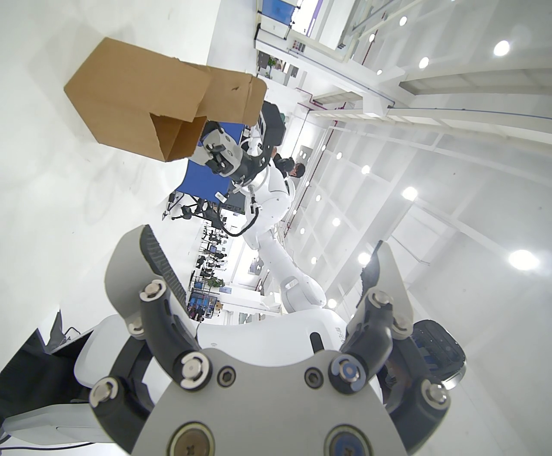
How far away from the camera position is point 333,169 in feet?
23.164

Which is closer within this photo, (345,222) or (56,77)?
(56,77)

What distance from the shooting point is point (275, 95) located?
6.853m

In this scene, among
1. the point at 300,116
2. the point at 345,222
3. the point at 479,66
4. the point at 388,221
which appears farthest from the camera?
the point at 300,116

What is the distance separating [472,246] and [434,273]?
0.829 meters

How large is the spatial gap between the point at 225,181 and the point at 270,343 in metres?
1.057

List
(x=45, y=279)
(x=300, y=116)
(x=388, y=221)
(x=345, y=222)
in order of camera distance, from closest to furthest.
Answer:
(x=45, y=279)
(x=388, y=221)
(x=345, y=222)
(x=300, y=116)

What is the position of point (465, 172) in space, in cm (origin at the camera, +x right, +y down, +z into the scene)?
(397.6, -123.2, 394.2)

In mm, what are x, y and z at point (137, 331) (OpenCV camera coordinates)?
(-51, 38, 77)

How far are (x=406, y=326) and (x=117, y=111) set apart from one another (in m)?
0.286

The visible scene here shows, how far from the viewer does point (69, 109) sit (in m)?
0.181

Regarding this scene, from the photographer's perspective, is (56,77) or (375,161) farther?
(375,161)

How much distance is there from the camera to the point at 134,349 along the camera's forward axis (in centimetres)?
7.9

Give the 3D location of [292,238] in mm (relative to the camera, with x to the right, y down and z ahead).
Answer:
(949, 178, 8235)

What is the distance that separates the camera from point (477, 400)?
2741 millimetres

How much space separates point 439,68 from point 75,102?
6.180 m

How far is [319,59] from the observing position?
196.91 inches

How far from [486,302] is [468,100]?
391.7cm

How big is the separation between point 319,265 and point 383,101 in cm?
496.6

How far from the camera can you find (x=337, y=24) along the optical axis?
5.085m

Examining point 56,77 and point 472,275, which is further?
point 472,275

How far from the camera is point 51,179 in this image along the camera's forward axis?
0.610 ft

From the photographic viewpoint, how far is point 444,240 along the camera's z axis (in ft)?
13.219
